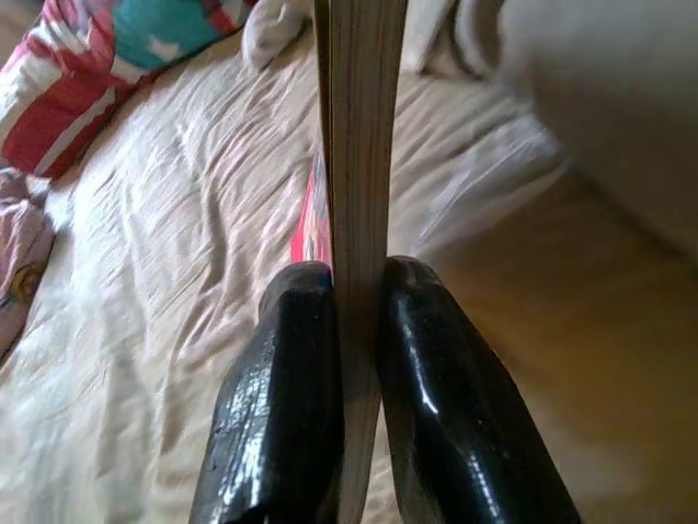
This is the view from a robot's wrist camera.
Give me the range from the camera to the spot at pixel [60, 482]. 17.2 inches
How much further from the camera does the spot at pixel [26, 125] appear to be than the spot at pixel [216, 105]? 11.5 inches
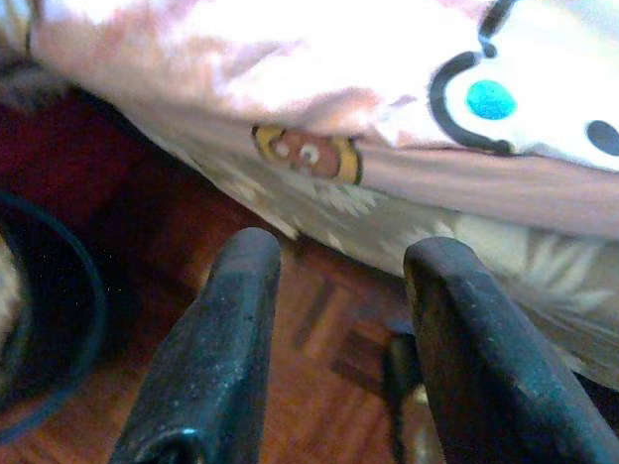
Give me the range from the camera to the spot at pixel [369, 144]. 10.3 inches
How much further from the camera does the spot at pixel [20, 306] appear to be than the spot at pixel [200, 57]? 5.7 inches
